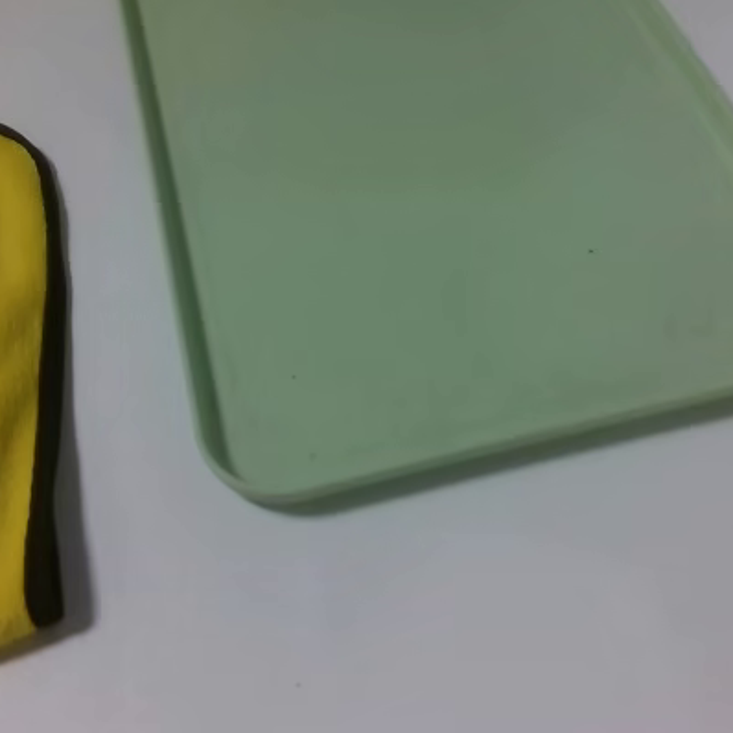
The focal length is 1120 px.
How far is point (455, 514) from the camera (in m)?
0.414
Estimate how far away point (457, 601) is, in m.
0.393
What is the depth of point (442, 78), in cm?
56.8
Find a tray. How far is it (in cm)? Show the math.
Pixel: (477, 218)
Edges: (168, 232), (722, 95)
Apparent span = √((722 - 168)² + (232 - 95)²) = 571 px
Actual span ≈ 27.2 cm
Distance from the camera = focal length × actual span / apparent span = 1120 × 27.2 / 571 = 53.4 cm
